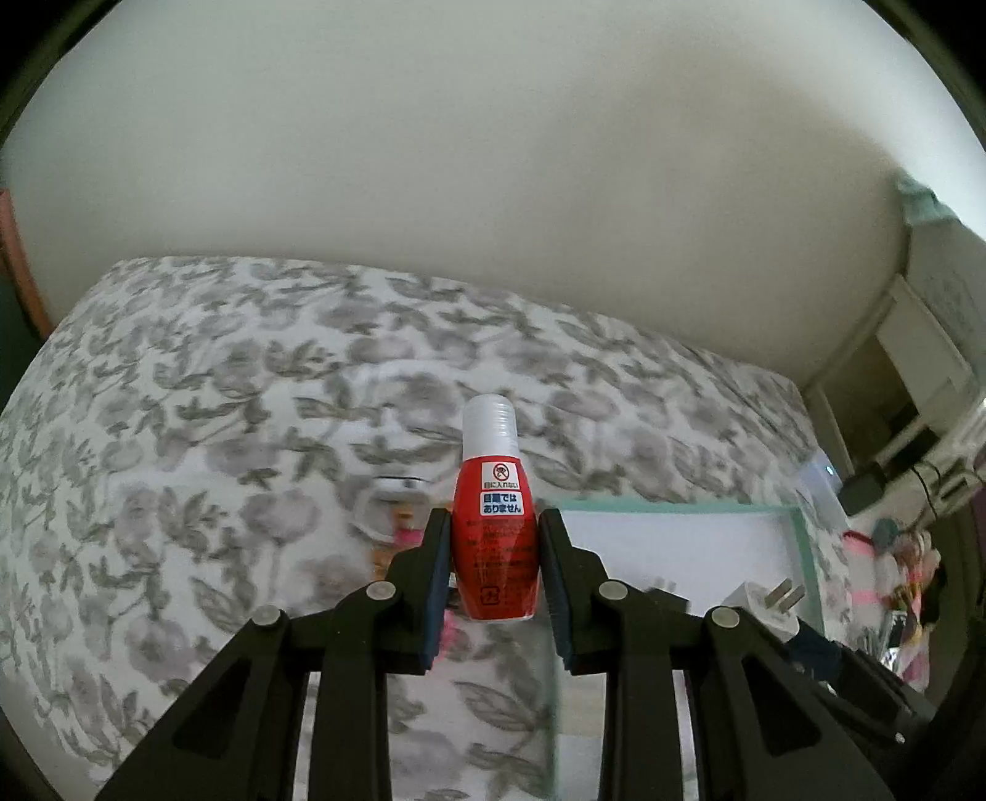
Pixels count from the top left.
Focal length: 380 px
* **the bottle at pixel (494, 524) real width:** 1 inch
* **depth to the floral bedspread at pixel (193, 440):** 10 inches
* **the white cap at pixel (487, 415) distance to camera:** 5 inches
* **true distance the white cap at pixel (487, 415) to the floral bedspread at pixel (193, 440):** 12 inches
